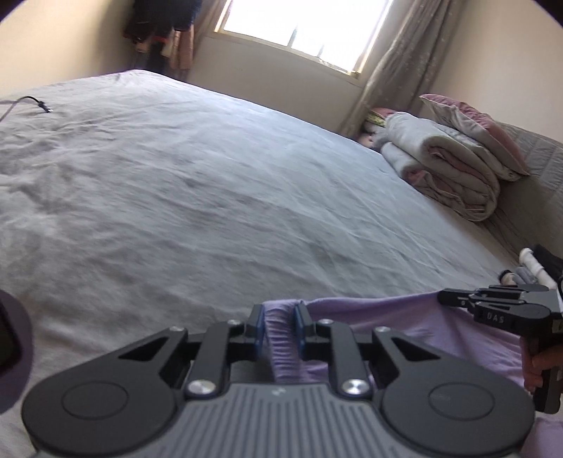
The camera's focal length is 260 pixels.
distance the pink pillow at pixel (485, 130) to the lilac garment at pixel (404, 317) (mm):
1045
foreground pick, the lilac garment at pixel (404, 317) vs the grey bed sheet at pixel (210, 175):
lilac garment
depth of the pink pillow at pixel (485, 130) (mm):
734
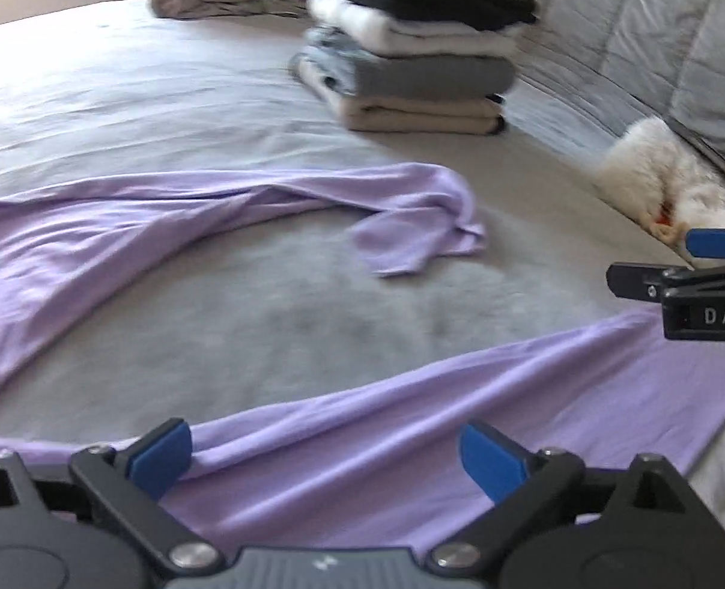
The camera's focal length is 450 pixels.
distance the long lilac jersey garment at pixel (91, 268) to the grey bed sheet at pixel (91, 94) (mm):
337
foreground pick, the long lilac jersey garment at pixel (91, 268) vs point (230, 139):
long lilac jersey garment at pixel (91, 268)
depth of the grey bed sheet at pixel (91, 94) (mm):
393
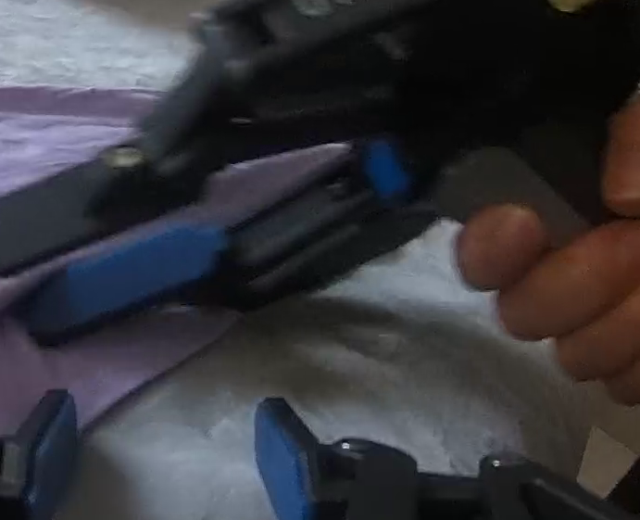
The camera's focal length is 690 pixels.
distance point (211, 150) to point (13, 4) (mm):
349
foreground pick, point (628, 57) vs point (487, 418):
point (628, 57)
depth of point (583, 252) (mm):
161
